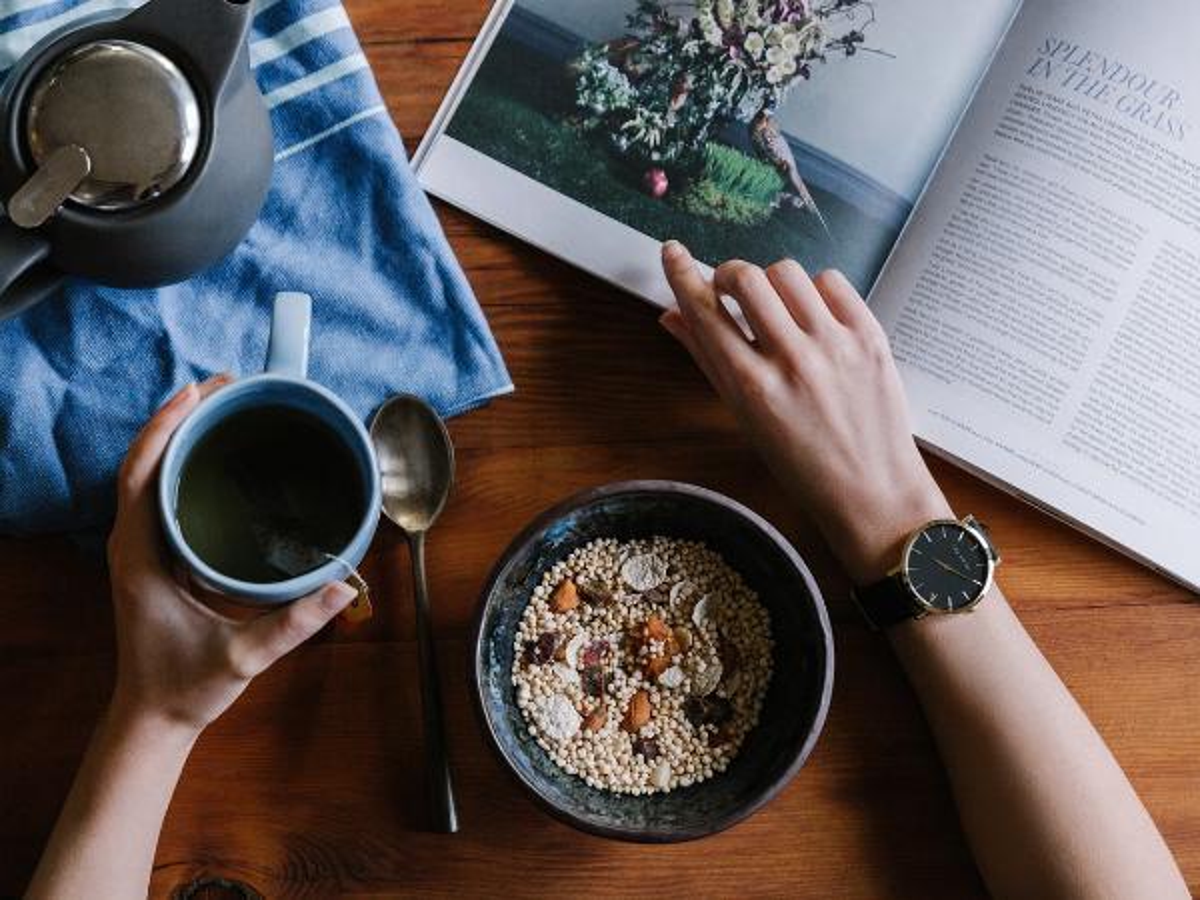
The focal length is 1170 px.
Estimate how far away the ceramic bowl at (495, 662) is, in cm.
66.3
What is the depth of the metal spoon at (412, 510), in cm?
70.9
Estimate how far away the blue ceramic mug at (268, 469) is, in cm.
59.2
